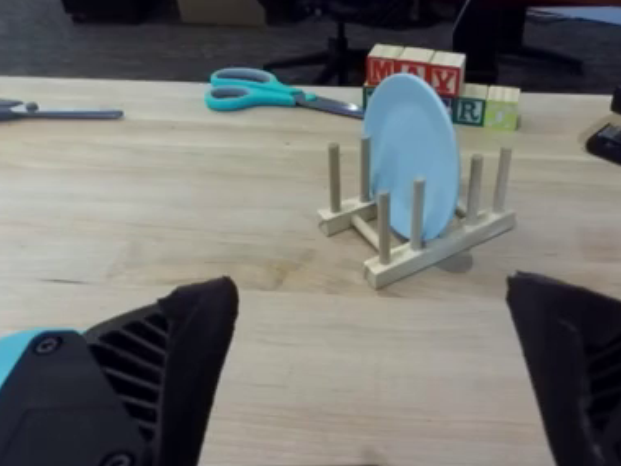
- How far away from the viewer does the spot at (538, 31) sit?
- About 304.4 centimeters.
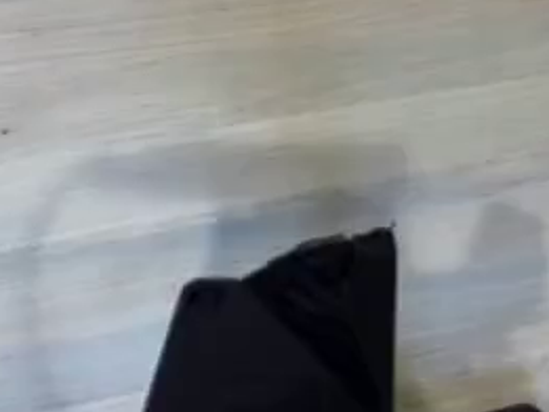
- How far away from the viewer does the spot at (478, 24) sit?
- About 44.6 centimeters.
